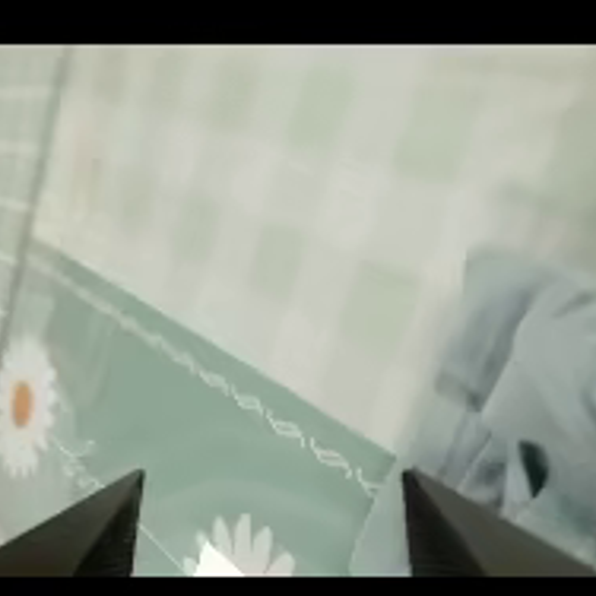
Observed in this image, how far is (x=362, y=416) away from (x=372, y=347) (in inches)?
1.30

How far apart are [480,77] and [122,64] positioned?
1.012 feet

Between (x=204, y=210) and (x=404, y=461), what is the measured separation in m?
0.21

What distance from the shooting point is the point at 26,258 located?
621 mm

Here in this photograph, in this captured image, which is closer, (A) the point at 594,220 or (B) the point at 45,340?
(A) the point at 594,220

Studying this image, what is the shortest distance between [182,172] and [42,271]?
0.20 m

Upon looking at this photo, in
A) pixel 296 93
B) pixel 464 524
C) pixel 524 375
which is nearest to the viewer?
pixel 464 524

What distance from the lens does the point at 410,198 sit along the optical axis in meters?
0.34

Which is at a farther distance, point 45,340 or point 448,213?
point 45,340

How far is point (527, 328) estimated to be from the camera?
0.901 ft

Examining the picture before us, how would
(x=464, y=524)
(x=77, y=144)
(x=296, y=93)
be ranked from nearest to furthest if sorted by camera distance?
(x=464, y=524), (x=296, y=93), (x=77, y=144)

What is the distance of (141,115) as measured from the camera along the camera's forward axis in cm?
50.9

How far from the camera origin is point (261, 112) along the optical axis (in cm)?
41.6

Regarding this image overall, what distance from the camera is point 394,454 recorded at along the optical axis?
324 mm

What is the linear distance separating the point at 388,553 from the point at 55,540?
210mm

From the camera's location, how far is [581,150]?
281 mm

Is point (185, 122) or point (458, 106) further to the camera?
point (185, 122)

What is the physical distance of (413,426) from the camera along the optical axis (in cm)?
31.7

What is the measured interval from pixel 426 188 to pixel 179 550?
0.26m

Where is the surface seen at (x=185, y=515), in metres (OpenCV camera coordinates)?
(-0.068, 0.131, 0.426)

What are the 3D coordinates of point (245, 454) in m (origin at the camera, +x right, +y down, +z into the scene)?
(-0.029, 0.087, 0.395)

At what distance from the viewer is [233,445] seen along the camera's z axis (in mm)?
402

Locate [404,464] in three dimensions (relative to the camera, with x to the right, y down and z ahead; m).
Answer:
(0.047, 0.074, 0.319)
